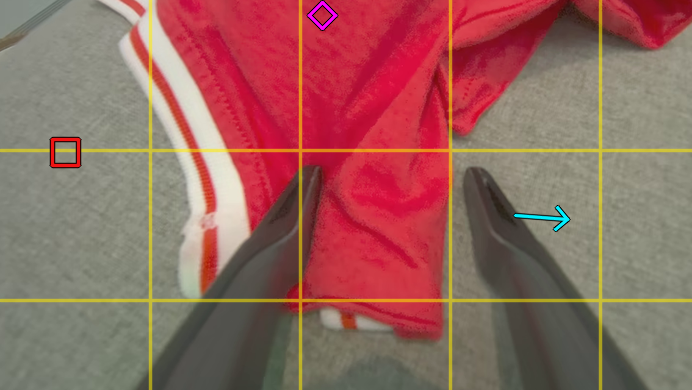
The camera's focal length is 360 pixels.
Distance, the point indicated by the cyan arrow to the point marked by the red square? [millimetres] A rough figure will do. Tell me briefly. I'd say 153mm.
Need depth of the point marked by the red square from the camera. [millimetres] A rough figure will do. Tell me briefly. I'd say 121mm.
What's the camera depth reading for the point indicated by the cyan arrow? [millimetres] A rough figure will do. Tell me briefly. Somewhere near 88mm.
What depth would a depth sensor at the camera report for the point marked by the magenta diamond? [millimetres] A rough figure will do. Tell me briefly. I'd estimate 90mm.
